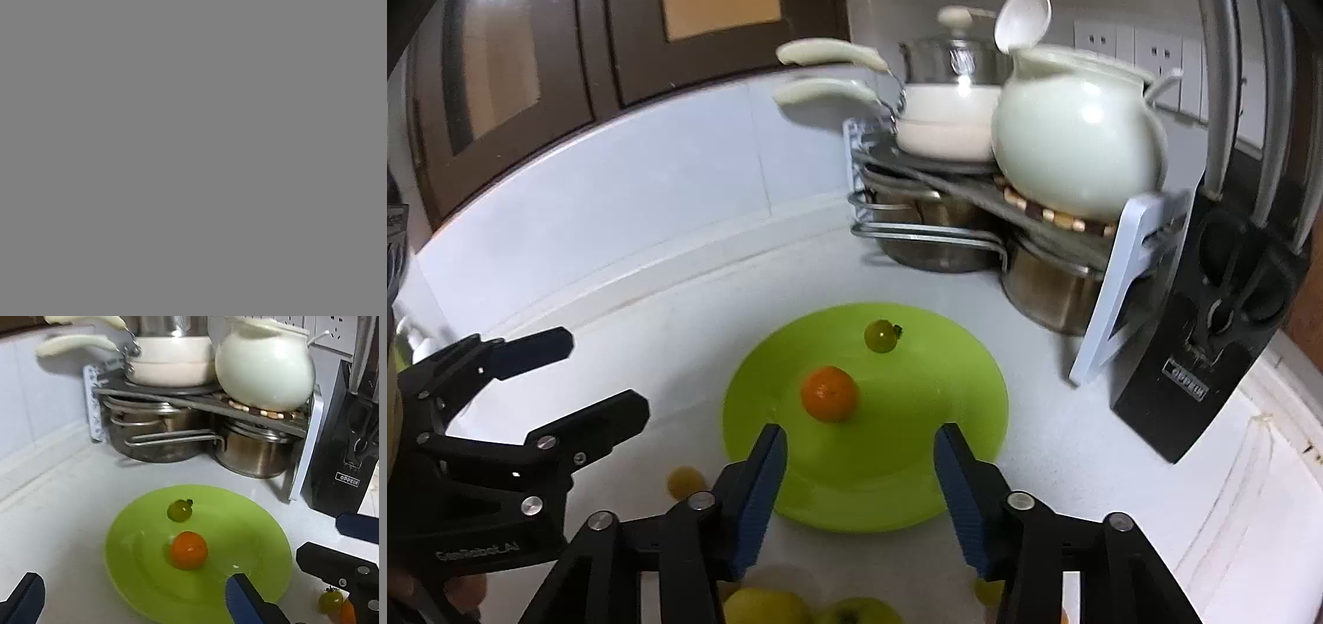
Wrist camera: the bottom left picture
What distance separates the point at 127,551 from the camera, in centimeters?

around 28.2 centimeters

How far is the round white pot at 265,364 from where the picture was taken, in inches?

around 12.6 inches

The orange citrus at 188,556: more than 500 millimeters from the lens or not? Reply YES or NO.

NO

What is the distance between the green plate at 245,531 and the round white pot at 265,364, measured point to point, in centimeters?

around 22.0 centimeters

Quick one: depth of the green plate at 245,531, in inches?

around 13.2 inches

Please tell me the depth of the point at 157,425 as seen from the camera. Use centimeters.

around 42.3 centimeters

